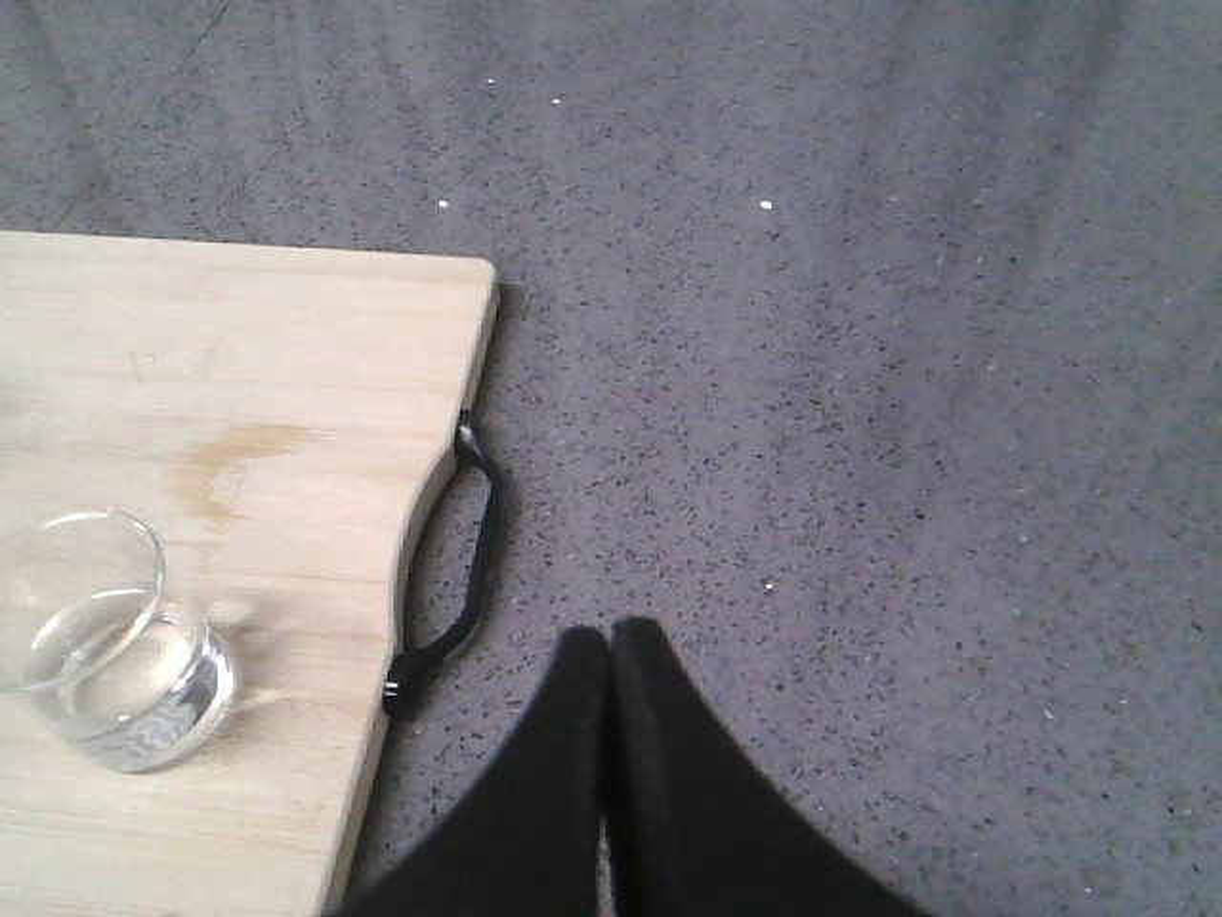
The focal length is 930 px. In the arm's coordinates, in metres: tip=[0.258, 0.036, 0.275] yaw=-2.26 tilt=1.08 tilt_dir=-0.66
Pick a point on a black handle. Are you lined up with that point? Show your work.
Black handle: pixel (426, 658)
Where the gripper would land if it went straight down: below the picture
Offset right in the picture: about -0.065 m
Offset up in the picture: about 0.082 m
Picture right, in the arm's axes = (cos(yaw), sin(yaw)) = (cos(-2.26), sin(-2.26)) = (-0.636, -0.772)
Picture up, in the arm's axes = (-sin(yaw), cos(yaw)) = (0.772, -0.636)
Move = offset right * picture right + offset up * picture up = -0.065 * (-0.636, -0.772) + 0.082 * (0.772, -0.636) = (0.105, -0.002) m
New position = tip + move = (0.258, 0.036) + (0.105, -0.002) = (0.363, 0.034) m
Length of the move = sqrt(0.105^2 + (-0.002)^2) = 0.105 m
Lined up (within 0.02 m)? 0.105 >= 0.02, so no
